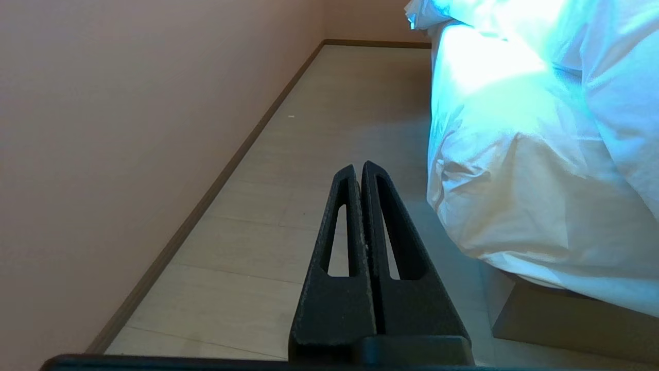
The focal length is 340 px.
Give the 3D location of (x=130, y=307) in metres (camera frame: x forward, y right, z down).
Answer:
(0.897, -0.535, 0.313)

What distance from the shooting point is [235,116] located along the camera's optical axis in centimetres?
132.2

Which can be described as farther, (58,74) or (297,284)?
(297,284)

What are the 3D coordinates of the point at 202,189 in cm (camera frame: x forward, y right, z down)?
(117.5, -44.4, -0.5)

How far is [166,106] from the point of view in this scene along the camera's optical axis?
3.064 ft

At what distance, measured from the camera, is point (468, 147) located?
1.625 feet

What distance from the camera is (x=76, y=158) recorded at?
696 mm

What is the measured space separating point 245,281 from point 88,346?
15.46 inches

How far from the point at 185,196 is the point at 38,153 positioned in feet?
1.555

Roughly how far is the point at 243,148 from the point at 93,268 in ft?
2.504

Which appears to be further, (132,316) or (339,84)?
(339,84)

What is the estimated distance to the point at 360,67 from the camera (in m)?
2.090

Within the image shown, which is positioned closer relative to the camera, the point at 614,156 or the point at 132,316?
the point at 614,156

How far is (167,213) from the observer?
1.007m

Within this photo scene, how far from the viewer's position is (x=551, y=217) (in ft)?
1.514

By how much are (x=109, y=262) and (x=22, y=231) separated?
0.233 m

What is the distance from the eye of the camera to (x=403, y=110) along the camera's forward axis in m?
1.678

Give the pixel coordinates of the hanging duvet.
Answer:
[540,155]
